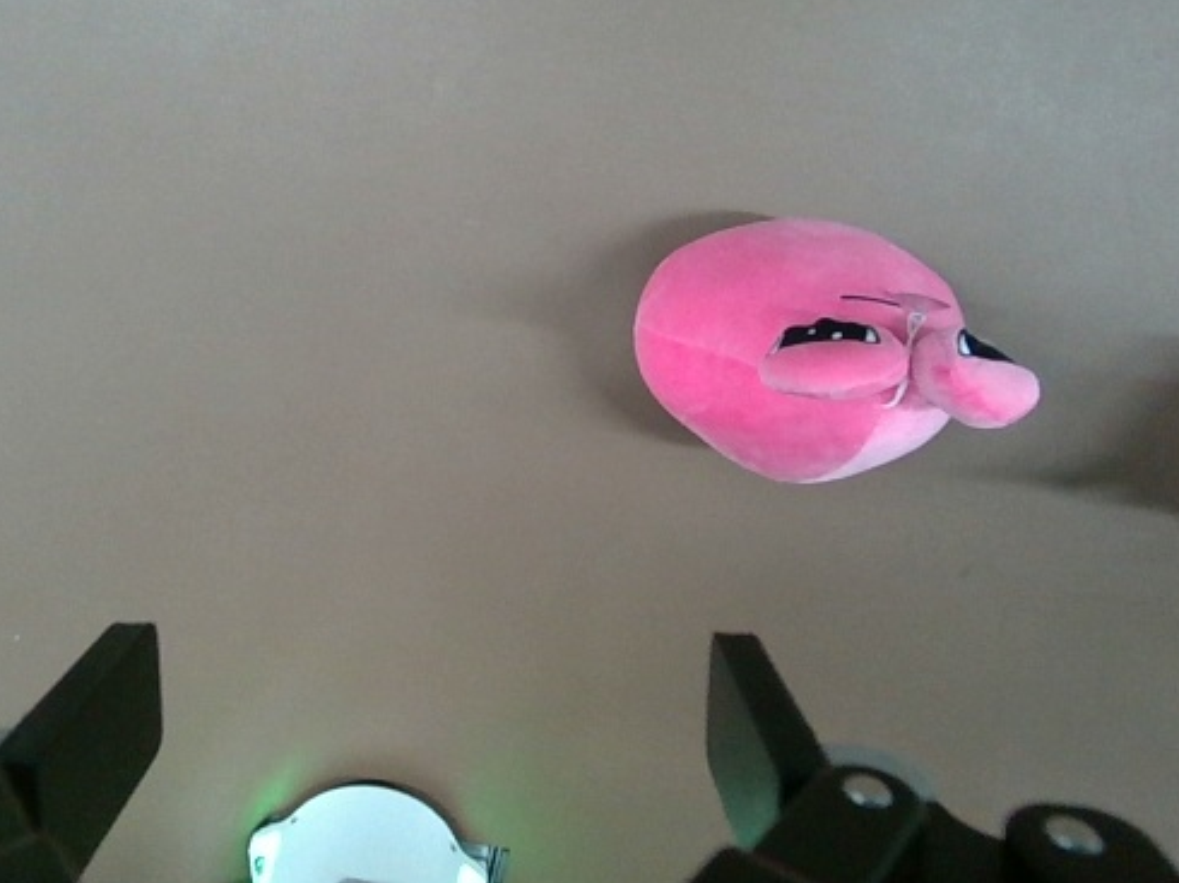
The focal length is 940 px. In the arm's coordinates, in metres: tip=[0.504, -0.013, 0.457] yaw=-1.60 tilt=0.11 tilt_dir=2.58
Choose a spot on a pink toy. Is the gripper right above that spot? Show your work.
Pink toy: at (804, 345)
Where the gripper would land: (517, 308)
Gap right in the image: about 0.137 m
Gap up in the image: about 0.007 m (measured parallel to the ground, though from here the point appears below the landing spot)
Image right, in the arm's axes = (cos(yaw), sin(yaw)) = (cos(-1.60), sin(-1.60)) = (-0.029, -1.000)
Image up, in the arm's axes = (-sin(yaw), cos(yaw)) = (1.000, -0.029)
Move = gap right * image right + gap up * image up = 0.137 * (-0.029, -1.000) + 0.007 * (1.000, -0.029) = (0.003, -0.137) m
Goal = tip + move = (0.504, -0.013) + (0.003, -0.137) = (0.507, -0.150) m
Length of the move = sqrt(0.003^2 + (-0.137)^2) = 0.137 m
Lined up (within 0.02 m)? 0.137 >= 0.02, so no
